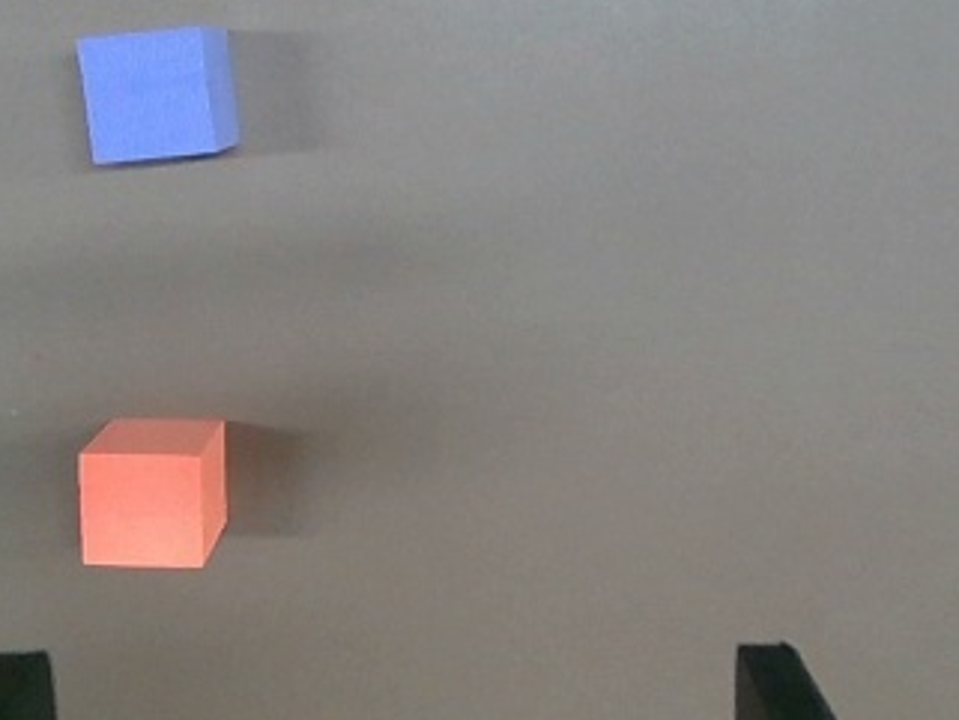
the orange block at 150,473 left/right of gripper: left
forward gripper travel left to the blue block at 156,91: 0.396 metres
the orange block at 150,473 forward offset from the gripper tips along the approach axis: 0.408 metres
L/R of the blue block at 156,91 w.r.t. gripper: left
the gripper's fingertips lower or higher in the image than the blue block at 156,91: lower
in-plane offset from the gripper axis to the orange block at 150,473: left 0.147 metres; down 0.102 metres
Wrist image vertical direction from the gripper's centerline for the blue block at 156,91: up
